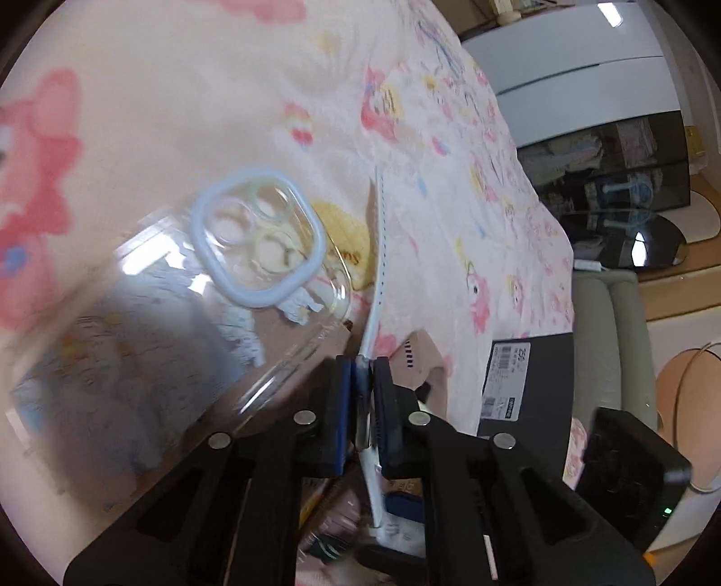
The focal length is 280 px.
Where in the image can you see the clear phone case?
[180,316]

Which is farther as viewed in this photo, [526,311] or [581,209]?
[581,209]

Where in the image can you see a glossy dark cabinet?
(622,180)

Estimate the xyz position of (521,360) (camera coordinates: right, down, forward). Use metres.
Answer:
(0.195, 0.078, 0.283)

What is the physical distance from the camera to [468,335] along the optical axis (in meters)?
0.24

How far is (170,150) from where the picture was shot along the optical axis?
0.235 feet

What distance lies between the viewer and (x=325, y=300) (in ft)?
0.39

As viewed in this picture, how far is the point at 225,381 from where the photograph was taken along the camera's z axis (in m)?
0.09

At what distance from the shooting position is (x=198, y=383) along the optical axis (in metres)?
0.08

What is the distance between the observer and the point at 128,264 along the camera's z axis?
0.07 meters

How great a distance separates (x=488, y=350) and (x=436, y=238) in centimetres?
15.7

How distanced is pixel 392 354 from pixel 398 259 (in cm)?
5.5

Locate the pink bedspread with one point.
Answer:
(225,90)

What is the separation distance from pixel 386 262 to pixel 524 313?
413mm

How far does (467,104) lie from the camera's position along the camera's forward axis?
47.8cm

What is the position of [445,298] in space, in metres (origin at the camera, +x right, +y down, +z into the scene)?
(0.068, 0.002, 0.207)

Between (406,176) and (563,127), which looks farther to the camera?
(563,127)

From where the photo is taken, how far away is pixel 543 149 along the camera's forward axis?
4.415 ft

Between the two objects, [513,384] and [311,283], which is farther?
[513,384]

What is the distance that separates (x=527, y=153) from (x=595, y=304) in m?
1.07
